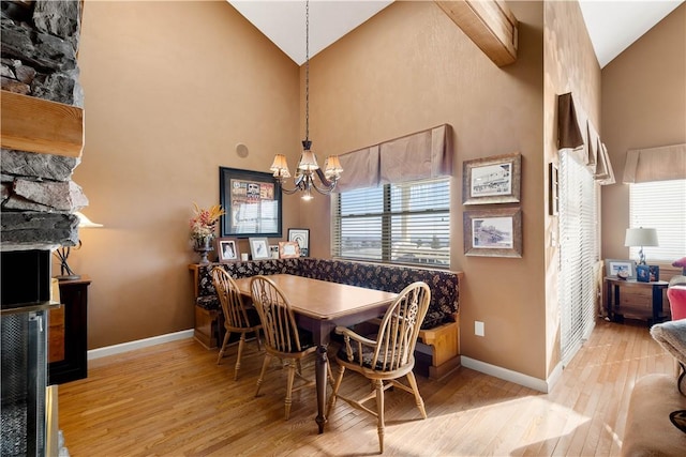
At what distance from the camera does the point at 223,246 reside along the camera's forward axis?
396 cm

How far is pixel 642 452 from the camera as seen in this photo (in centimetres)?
99

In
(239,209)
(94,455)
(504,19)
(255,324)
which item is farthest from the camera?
(239,209)

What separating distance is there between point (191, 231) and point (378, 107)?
2692 mm

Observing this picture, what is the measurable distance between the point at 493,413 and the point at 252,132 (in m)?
4.08

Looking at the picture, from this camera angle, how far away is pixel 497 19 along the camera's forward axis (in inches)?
91.0

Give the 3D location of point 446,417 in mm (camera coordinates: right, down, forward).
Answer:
(697, 1278, 2131)

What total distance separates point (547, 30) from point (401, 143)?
1511mm

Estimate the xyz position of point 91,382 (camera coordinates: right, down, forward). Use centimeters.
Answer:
(-212, 130, 267)

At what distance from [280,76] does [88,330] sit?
394 centimetres

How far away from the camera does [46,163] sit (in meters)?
1.07

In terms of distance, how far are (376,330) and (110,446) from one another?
7.58ft

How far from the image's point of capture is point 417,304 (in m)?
2.12

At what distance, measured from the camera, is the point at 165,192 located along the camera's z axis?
11.9 feet

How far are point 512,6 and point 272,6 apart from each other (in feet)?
9.31

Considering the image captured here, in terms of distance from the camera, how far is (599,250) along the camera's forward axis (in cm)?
453

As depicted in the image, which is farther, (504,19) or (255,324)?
(255,324)

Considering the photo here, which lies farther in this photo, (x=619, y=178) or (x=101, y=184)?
(x=619, y=178)

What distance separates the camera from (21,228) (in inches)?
40.9

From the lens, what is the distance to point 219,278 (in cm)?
292

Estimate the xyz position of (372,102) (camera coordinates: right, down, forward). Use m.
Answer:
(0.36, -1.54, 3.85)

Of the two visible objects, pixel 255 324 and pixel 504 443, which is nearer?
pixel 504 443

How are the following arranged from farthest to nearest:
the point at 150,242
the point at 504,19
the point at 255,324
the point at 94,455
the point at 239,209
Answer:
the point at 239,209
the point at 150,242
the point at 255,324
the point at 504,19
the point at 94,455
